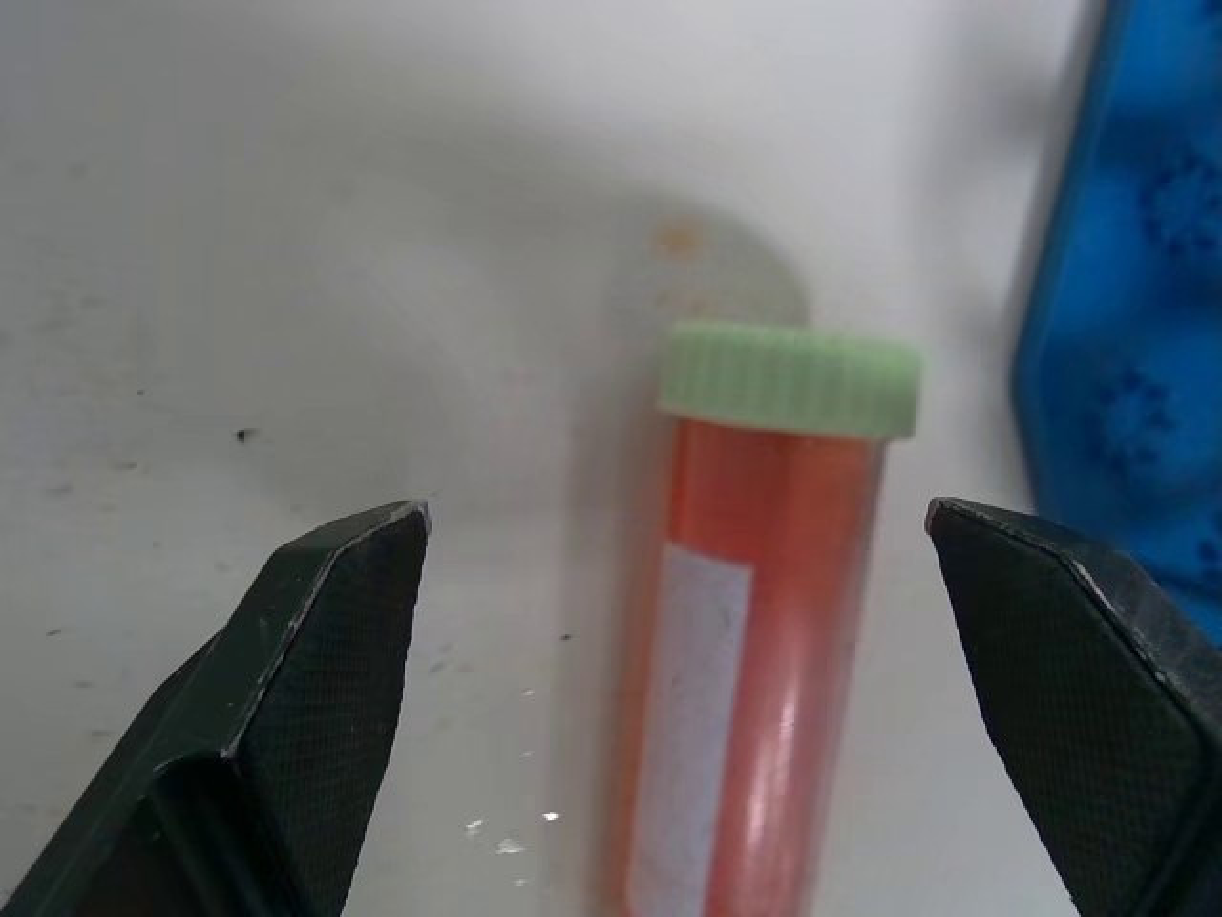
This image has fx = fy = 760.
The range from the camera to the green cap located at (760, 377) is 9.9 cm.
A gripper closing on the green cap located at (760, 377) needs an opening of about 1.3 cm.
The real-world length of the green cap located at (760, 377) comes to approximately 3.6 cm.
